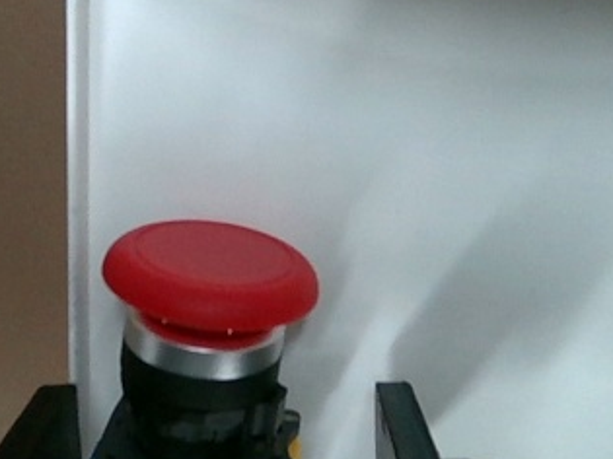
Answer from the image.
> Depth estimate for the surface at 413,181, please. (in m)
Roughly 0.151 metres
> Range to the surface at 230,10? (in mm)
Roughly 138 millimetres
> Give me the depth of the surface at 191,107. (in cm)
Roughly 14.3 centimetres
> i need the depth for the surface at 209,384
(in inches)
Roughly 5.1 inches
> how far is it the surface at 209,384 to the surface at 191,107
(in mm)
Roughly 51 millimetres
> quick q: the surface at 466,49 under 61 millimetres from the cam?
No
